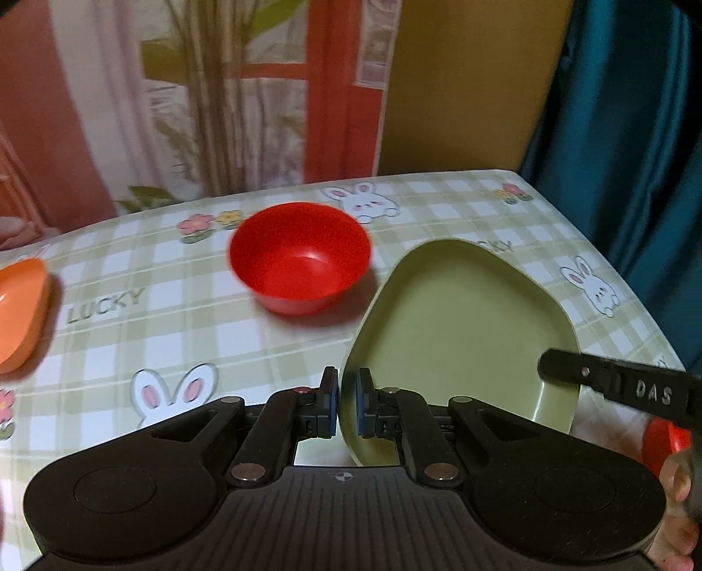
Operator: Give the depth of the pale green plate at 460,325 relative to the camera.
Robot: 20 cm
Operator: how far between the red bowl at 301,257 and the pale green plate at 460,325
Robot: 16 cm
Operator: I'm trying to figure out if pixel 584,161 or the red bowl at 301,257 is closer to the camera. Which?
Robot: The red bowl at 301,257
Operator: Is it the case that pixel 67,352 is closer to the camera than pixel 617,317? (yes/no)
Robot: Yes
